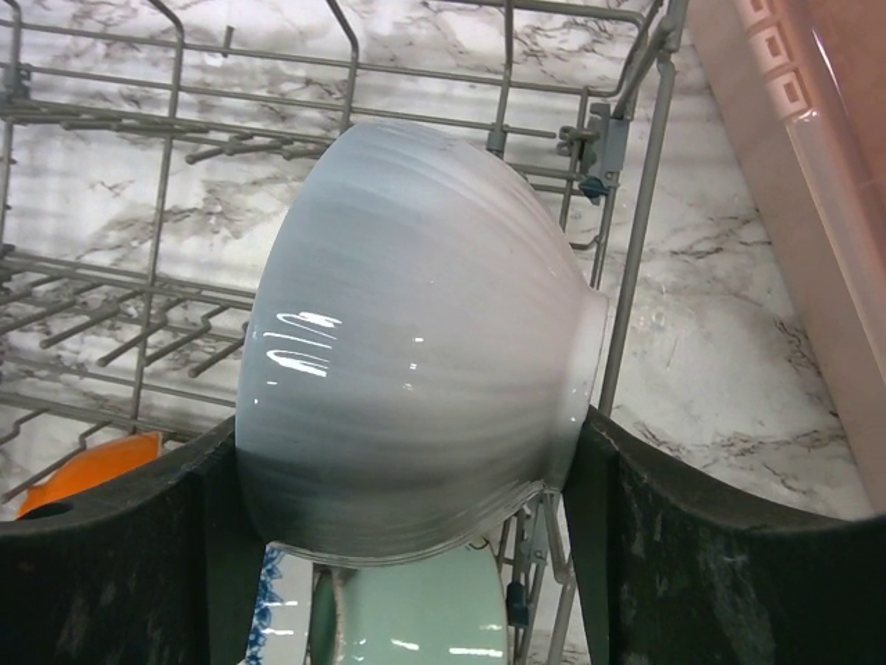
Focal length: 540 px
Exceeds 4cm in width: the white ribbed bowl? (yes/no) Answer: yes
